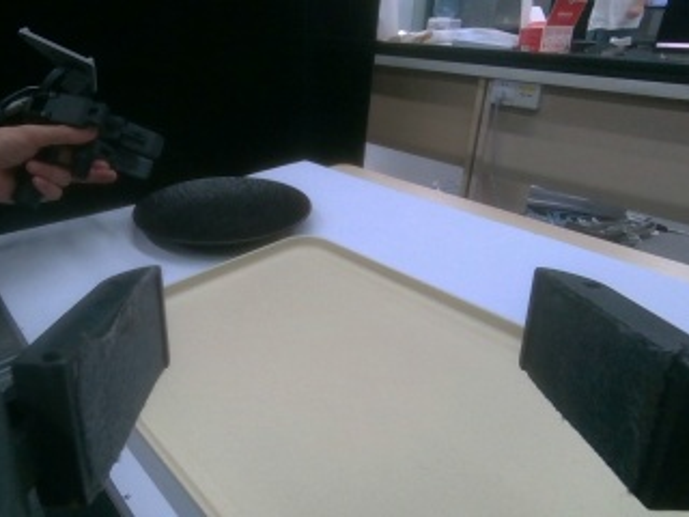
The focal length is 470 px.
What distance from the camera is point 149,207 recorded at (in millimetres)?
547

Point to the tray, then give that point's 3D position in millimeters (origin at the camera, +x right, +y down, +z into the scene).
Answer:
[330,367], at (-11, 77, 334)

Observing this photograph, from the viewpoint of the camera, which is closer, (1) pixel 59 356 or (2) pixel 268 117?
(1) pixel 59 356

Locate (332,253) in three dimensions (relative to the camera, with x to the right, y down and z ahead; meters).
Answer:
(-0.013, -0.006, 0.489)

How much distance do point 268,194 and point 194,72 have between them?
31.4 centimetres

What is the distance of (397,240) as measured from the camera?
0.53 m

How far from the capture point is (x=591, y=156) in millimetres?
1034

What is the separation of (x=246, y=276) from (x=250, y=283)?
0.043 feet

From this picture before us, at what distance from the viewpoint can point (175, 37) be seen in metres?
0.71

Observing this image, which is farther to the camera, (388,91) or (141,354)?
(388,91)

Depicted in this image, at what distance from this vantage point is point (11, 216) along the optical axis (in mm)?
597

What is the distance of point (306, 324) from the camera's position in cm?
37.8

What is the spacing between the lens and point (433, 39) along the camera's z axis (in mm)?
1283

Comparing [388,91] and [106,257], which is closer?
[106,257]

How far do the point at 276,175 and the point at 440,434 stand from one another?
0.51 meters

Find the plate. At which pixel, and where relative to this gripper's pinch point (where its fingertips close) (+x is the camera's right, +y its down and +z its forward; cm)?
(222, 210), offset (-15.1, -6.7, 46.2)

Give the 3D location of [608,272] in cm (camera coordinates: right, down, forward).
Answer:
(25.5, 1.4, 48.0)

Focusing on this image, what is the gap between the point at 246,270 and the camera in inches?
17.73

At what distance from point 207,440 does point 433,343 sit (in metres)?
0.18
